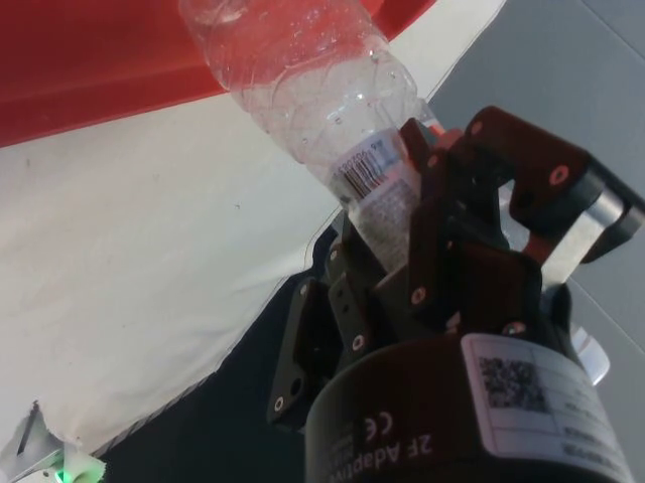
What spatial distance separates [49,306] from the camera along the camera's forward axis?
1.416ft

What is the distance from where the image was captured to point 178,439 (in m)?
1.14

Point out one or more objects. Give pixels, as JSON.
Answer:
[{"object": "bottle", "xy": [301, 71]}]

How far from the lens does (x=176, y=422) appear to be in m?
1.15

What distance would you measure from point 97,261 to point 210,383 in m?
0.80

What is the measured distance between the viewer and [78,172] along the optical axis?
326 millimetres

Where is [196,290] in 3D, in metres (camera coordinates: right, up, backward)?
(-0.136, -0.040, -0.651)

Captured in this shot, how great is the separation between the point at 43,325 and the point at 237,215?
185 mm

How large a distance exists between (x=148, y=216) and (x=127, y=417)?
58.2cm

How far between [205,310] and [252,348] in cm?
46.4

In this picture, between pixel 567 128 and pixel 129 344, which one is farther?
pixel 567 128

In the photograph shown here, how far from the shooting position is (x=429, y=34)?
1.772 feet

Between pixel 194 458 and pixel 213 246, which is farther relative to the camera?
pixel 194 458

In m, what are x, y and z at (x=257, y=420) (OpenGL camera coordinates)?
(-0.130, -0.325, -1.193)

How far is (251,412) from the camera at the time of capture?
1.19m

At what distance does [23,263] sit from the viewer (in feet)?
1.18

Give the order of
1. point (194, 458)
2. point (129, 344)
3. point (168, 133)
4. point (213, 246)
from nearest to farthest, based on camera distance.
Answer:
1. point (168, 133)
2. point (213, 246)
3. point (129, 344)
4. point (194, 458)

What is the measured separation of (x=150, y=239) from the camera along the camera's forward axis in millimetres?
462
